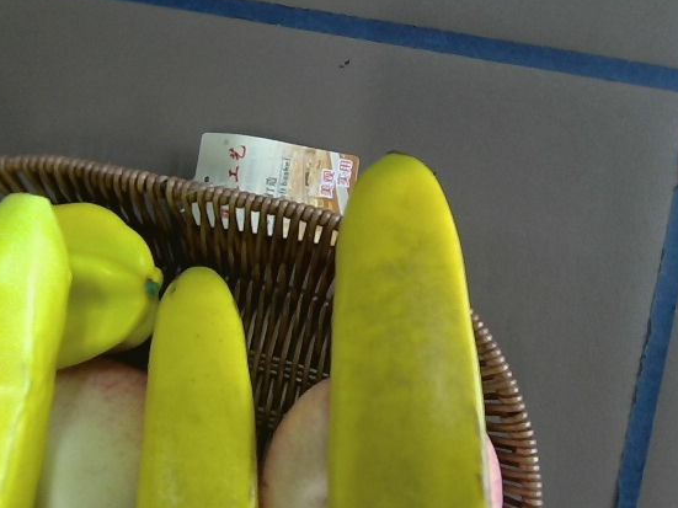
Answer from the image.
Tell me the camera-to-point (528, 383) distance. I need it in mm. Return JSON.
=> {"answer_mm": 248}
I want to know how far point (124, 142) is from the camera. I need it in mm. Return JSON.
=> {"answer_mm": 273}
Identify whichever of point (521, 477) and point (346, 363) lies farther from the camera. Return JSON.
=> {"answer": "point (521, 477)"}
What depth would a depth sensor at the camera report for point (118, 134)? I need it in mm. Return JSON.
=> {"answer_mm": 273}
